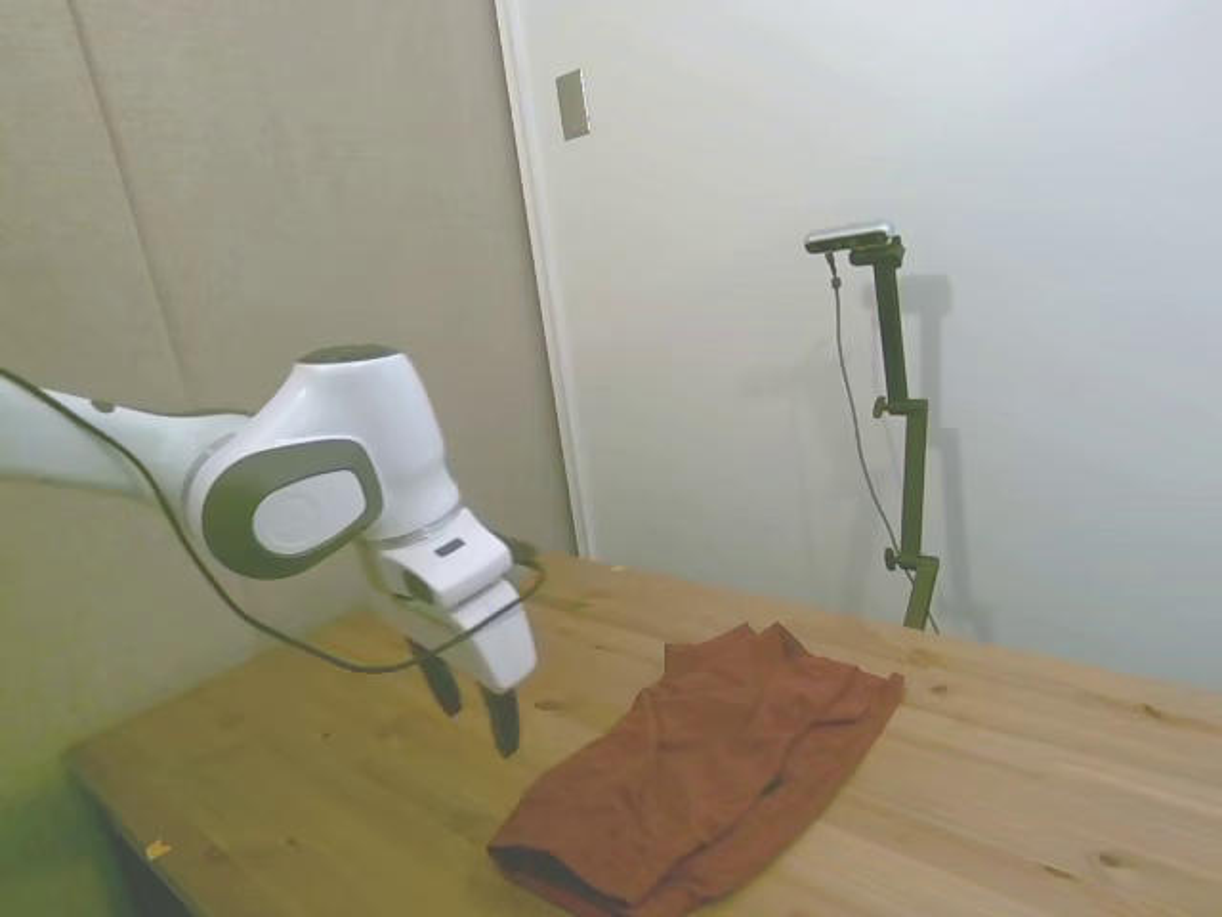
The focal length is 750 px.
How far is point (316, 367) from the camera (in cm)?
48.4
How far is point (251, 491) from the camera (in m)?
0.439
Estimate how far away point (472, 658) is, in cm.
55.0
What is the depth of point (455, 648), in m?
0.568
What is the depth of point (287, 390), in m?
0.485
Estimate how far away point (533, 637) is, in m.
0.536
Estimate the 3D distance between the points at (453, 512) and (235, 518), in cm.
15.0
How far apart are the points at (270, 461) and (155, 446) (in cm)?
12.5
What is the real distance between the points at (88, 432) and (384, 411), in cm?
18.6
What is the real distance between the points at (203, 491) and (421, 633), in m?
0.222
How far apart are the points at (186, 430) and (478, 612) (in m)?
0.238
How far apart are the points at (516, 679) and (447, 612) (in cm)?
6.8
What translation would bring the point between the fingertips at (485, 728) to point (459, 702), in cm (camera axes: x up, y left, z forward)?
1.5, 2.8, 2.5
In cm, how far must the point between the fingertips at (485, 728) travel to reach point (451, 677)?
5.4
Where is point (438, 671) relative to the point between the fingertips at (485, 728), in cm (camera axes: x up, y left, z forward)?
4.8, 4.2, 0.4
